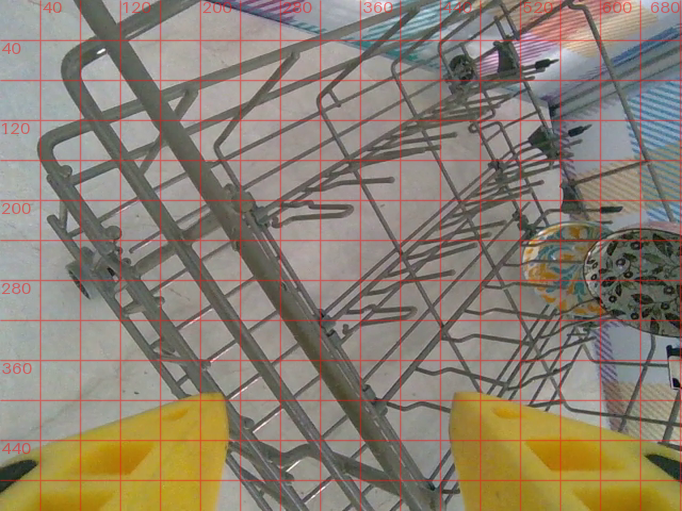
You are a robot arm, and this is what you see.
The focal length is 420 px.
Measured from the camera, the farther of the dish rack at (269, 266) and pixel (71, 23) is pixel (71, 23).
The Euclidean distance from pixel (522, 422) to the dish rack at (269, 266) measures 5.7 centimetres.
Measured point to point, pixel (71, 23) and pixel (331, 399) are 35.4 centimetres apart.
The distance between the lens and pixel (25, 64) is 28.1 centimetres.
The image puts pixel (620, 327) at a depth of 66.0 centimetres.
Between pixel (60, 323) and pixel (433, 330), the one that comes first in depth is pixel (60, 323).
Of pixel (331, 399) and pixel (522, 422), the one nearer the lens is pixel (522, 422).
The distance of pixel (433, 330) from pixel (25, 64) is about 41.2 centimetres.
